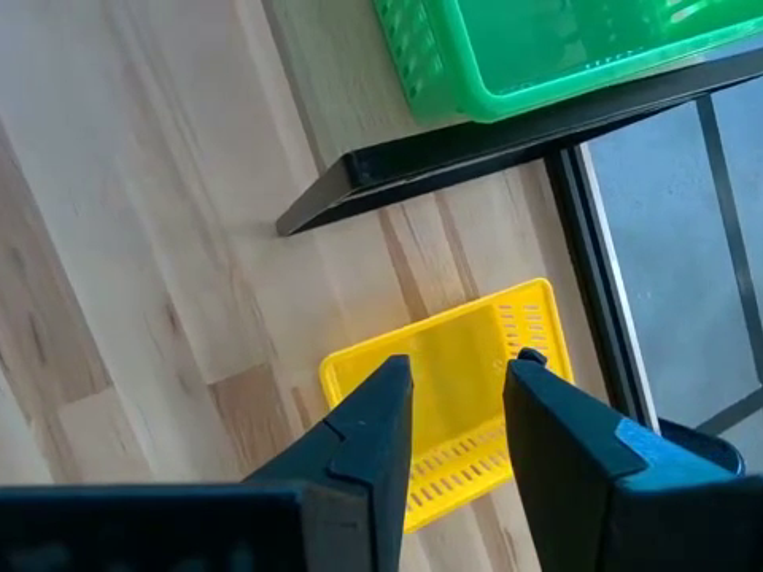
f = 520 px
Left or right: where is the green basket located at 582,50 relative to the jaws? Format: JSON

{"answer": "right"}

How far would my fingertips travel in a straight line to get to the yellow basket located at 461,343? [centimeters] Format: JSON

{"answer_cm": 25.9}

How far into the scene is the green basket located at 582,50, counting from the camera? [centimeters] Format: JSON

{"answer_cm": 24.4}

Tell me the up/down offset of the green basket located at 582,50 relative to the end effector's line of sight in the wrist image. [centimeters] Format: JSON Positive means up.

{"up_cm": 7.5}

